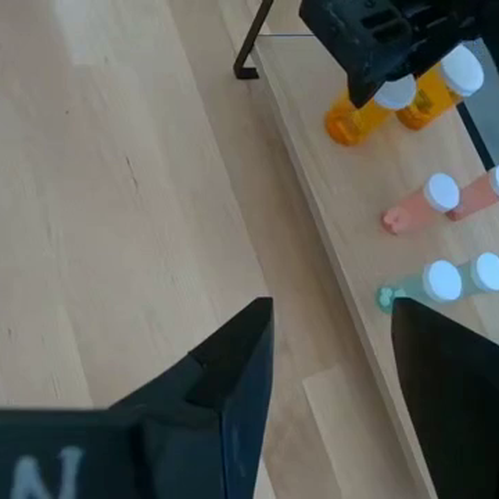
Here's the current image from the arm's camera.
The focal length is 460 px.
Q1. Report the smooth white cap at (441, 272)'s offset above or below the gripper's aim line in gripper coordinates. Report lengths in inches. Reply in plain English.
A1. In the gripper's own frame, the vertical correction needed to align with the smooth white cap at (441, 272) is 2.3 in down.

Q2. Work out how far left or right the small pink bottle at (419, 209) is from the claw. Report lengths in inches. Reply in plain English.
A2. The left/right displacement of the small pink bottle at (419, 209) relative to the tool tip is 3.5 in to the right.

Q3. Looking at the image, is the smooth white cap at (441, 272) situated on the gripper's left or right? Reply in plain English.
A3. Compared with the jaws, the smooth white cap at (441, 272) is off to the right.

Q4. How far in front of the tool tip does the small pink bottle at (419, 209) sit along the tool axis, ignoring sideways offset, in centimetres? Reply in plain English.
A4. Measured along the approach axis, the fingertips are short of the small pink bottle at (419, 209) by 22.3 cm.

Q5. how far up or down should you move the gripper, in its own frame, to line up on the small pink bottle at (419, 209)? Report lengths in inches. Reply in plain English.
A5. The gripper's vertical error to the small pink bottle at (419, 209), expressed in its own frame, is 1.3 in down.

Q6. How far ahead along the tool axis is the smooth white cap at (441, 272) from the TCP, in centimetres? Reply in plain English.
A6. The fingertips would draw even with the smooth white cap at (441, 272) after a forward move of 16.8 cm.

